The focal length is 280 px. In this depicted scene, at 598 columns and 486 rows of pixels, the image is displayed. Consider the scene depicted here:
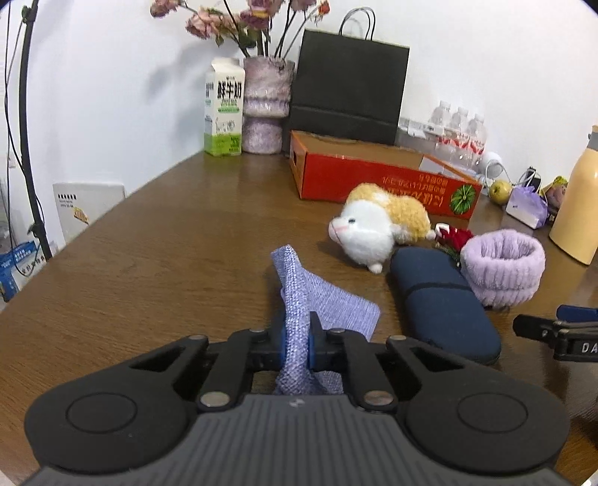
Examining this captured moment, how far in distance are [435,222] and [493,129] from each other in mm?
556

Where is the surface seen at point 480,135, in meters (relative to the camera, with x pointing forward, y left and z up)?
(0.635, -0.531, 0.332)

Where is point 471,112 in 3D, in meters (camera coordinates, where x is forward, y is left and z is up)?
(0.632, -0.512, 0.404)

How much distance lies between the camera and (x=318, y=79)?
55.0cm

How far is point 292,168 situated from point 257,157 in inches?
4.94

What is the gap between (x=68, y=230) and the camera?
902 mm

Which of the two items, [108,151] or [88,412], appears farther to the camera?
[108,151]

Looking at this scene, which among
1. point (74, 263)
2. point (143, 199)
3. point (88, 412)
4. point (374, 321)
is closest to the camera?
point (88, 412)

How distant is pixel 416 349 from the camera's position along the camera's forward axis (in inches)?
3.36

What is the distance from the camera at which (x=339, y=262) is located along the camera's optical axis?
0.885ft

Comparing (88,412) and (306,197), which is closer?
(88,412)

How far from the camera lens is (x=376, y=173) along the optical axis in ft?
1.262

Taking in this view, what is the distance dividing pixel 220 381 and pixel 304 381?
51 mm

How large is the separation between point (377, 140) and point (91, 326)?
0.643m

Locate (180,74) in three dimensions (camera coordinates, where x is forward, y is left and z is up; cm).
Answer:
(63.1, 33.5, 50.0)

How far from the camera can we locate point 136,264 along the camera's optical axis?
22.7cm

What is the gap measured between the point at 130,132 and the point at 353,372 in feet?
3.082

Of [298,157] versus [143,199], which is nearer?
[143,199]

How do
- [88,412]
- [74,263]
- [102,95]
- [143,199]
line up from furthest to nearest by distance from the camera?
[102,95] > [143,199] > [74,263] > [88,412]

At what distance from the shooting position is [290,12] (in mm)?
434

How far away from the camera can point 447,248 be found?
26.7 cm

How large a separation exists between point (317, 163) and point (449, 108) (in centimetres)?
52.7

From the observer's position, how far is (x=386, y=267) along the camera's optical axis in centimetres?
26.7
